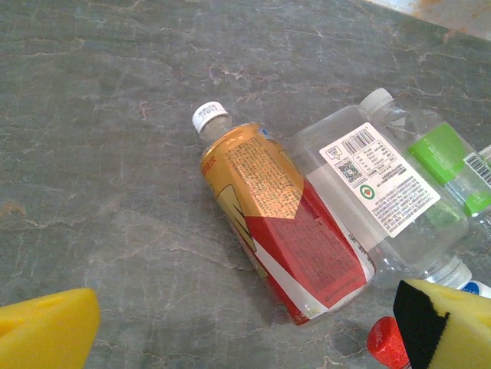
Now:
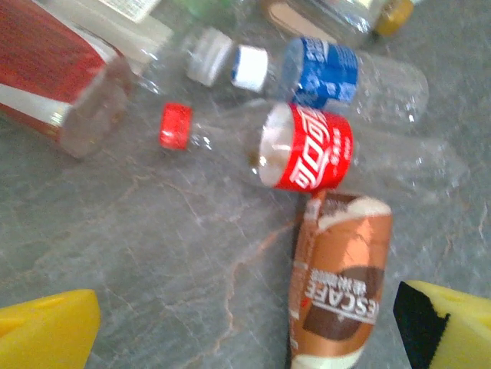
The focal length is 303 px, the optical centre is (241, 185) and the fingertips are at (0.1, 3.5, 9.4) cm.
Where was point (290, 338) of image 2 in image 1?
out of view
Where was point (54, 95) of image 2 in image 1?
[318, 296]
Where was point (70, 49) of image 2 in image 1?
[344, 261]
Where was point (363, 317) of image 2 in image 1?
out of view
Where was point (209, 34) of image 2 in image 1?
[453, 264]
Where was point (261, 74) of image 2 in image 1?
out of view
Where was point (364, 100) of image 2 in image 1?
out of view
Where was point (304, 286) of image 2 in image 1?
out of view
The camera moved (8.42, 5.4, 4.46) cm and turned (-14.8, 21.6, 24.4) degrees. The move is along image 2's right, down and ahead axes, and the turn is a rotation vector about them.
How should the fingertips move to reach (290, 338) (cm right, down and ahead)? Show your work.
Same point in image 1: out of view, so can't triangulate
Estimated depth: about 19.6 cm
Right of the camera = (x - centre x) * depth / focal length = (290 - 241) * 19.6 / 303 = 3.2 cm
Down from the camera = (y - centre y) * depth / focal length = (338 - 185) * 19.6 / 303 = 9.9 cm
From the fingertips = (right, down, depth) - fingertips = (3.2, 9.9, 19.6) - (0.1, 3.5, 9.4) = (3.1, 6.4, 10.2) cm
Between the fingers? no
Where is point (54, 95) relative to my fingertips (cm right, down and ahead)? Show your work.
Same point in image 1: (318, 296)
Lens distortion: small
With the camera's turn undone = (318, 296) rotated by (14.8, -21.6, -24.4) degrees = (224, 197)
Parallax in x = 224 - 54 = 170 px
Pixels from centre = 224 - 241 = -17 px
Depth = (focal length * move right - pixels from centre * move ahead) / parallax = (303 * 8.42 - (-17) * 4.46) / 170 = (2551.26 - (-75.82)) / 170 = 2627.08 / 170 = 15.5 cm
Right of the camera = (x - centre x) * depth / focal length = (54 - 241) * 15.5 / 303 = -9.6 cm
Down from the camera = (y - centre y) * depth / focal length = (95 - 185) * 15.5 / 303 = -4.6 cm
From the fingertips = (right, down, depth) - fingertips = (-9.6, -4.6, 15.5) - (0.1, 3.5, 9.4) = (-9.7, -8.1, 6.1) cm
Between the fingers? no
